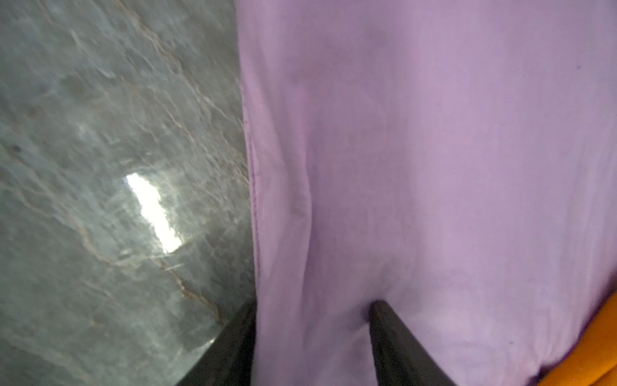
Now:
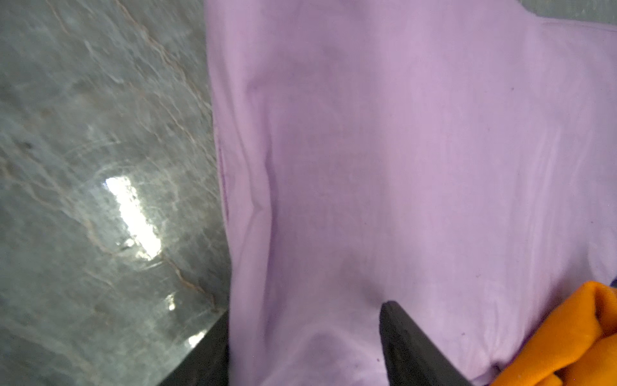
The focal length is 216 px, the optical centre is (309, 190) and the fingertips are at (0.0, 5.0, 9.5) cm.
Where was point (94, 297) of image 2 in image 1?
[93, 308]
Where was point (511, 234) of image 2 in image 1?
[567, 234]
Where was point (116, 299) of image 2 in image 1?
[116, 310]
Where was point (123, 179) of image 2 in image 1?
[119, 183]
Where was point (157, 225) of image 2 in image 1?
[156, 231]
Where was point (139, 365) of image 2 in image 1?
[142, 378]
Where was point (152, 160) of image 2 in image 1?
[148, 161]
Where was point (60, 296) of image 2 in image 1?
[58, 307]
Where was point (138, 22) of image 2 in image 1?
[128, 8]
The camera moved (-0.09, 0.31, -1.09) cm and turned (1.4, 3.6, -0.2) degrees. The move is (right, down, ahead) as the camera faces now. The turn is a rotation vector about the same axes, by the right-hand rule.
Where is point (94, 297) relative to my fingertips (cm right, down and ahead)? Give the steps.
In image 1: (93, 308)
Lens distortion: small
Corrected for the turn = (93, 308) rotated by (-1.4, -3.6, 0.2) degrees = (60, 323)
Shift in x = 60 - 94 = -34 px
Pixels from centre = 60 - 309 = -249 px
Depth = (focal length · move right - pixels from centre · move ahead) / shift = (216 · (-0.09) - (-249) · (-1.09)) / (-34) = (-19.44 - 271.41) / (-34) = -290.85 / (-34) = 8.6 cm
Right of the camera ≈ -8.6 cm
Down from the camera ≈ 4.0 cm
From the fingertips = (right, down, depth) - fingertips = (-8.6, 4.0, 8.6) - (0.0, 5.0, 9.5) = (-8.6, -1.0, -0.9) cm
If I closed now, would that point be between the fingertips? no
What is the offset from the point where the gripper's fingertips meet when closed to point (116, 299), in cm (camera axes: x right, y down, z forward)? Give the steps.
In image 1: (116, 310)
Lens distortion: small
Corrected for the turn = (116, 310) rotated by (-1.4, -3.6, 0.2) degrees = (86, 324)
Shift in x = 86 - 116 = -30 px
Pixels from centre = 86 - 309 = -223 px
Depth = (focal length · move right - pixels from centre · move ahead) / shift = (216 · (-0.09) - (-223) · (-1.09)) / (-30) = (-19.44 - 243.07) / (-30) = -262.51 / (-30) = 8.8 cm
Right of the camera ≈ -7.9 cm
Down from the camera ≈ 4.1 cm
From the fingertips = (right, down, depth) - fingertips = (-7.9, 4.1, 8.8) - (0.0, 5.0, 9.5) = (-7.9, -0.9, -0.7) cm
If I closed now, would that point be between the fingertips? no
